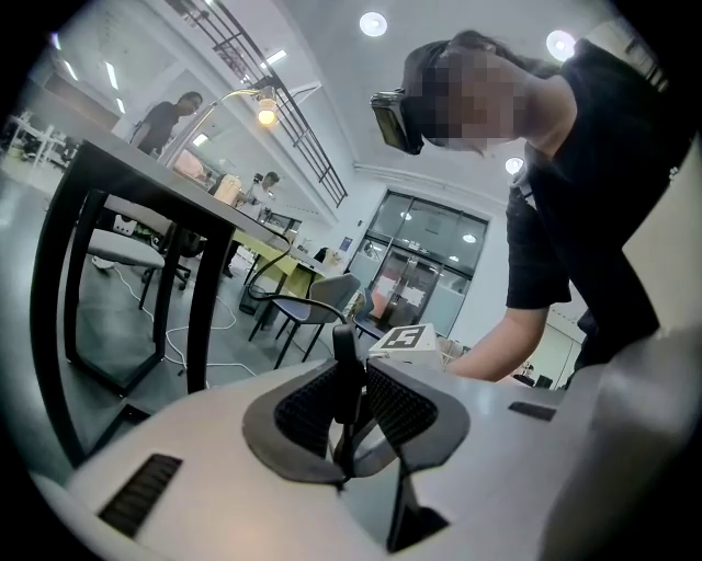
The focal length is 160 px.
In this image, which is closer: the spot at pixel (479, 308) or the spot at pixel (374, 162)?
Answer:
the spot at pixel (479, 308)
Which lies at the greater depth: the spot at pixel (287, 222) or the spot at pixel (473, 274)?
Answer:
the spot at pixel (287, 222)
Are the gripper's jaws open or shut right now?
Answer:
Closed or nearly closed
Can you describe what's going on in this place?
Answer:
This is a bright, open indoor workspace with tables, chairs, ceiling lights and glass doors at the back. A person in a dark short-sleeved top, with a device strapped to their head, leans in close on the right. Other people are visible in the background on the left.
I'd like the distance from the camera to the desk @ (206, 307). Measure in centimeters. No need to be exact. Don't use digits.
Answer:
thirty-one centimetres
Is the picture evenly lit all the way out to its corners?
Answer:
No, the room is bright but the corners fade to black around the round fisheye view.
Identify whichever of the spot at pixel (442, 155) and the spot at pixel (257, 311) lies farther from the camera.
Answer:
the spot at pixel (442, 155)
